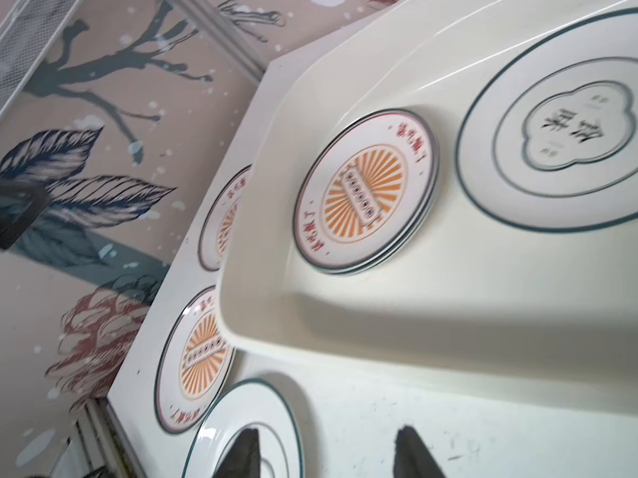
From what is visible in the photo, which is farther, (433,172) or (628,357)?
(433,172)

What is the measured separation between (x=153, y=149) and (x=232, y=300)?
1.642ft

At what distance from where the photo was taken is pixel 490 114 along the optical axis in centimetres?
32.7

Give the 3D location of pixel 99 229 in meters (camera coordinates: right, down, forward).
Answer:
(-0.409, -0.018, 0.690)

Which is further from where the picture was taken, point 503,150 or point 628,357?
point 503,150

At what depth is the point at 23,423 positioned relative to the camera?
0.647 meters

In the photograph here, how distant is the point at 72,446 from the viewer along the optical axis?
0.662 metres

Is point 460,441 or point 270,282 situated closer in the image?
point 460,441

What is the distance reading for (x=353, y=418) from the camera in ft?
1.009

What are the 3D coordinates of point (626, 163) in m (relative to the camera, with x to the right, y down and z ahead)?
(0.204, -0.047, 0.236)

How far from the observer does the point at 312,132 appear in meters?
0.469

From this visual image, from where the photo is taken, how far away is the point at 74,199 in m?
0.661

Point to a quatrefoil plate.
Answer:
(213, 456)

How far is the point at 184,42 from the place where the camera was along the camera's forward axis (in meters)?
0.751

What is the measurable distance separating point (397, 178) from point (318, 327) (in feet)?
0.529

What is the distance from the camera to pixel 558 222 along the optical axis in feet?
0.828

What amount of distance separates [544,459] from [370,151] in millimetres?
294

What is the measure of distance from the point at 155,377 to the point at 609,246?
0.587 metres
